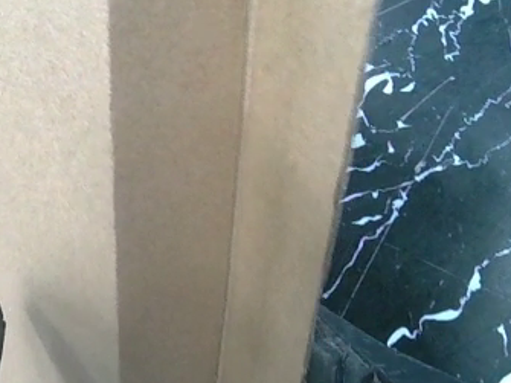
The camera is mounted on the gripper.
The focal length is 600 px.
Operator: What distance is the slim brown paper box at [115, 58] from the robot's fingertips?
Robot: It measures 7.1 cm.
